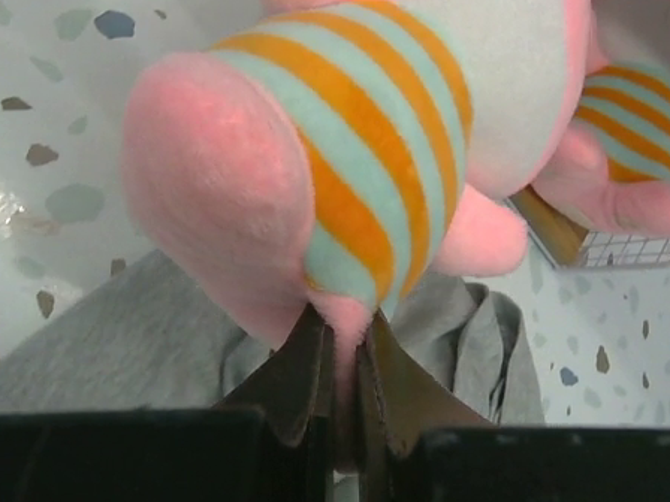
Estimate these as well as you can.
Find the real distance, not the image one, between the surface at (570, 401) and the surface at (395, 265). Report lengths in cm. Leave out the unit. 31.1
Which of these two is further from the camera: the surface at (420, 314), the surface at (456, 114)? surface at (420, 314)
Which is closest to the camera between the surface at (616, 5) and the surface at (395, 265)? surface at (395, 265)
Please tell me the depth of the surface at (661, 151) as seen from the camera. Report lengths in cm. Leave out the unit. 30.9
Range to the surface at (105, 254), in cm? Leave out the unit. 23.6
Need depth of the surface at (570, 401) from the camera. Report lengths in cm. Leave out the unit. 38.5
